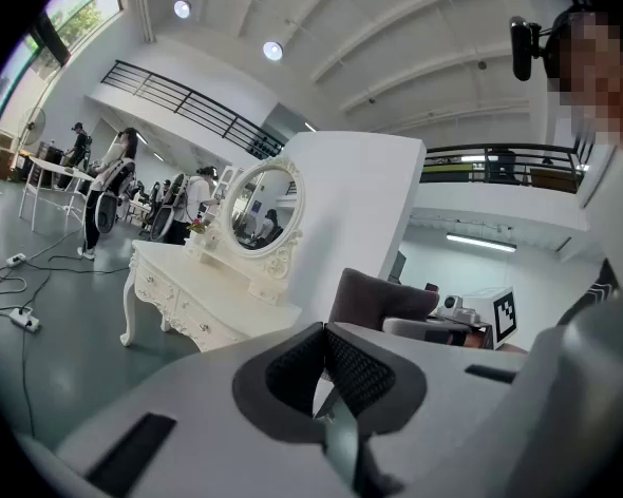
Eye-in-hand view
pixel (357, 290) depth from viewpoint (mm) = 167
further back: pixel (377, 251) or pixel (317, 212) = pixel (317, 212)
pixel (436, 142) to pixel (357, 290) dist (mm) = 5648
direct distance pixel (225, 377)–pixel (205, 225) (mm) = 1166
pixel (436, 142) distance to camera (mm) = 3284
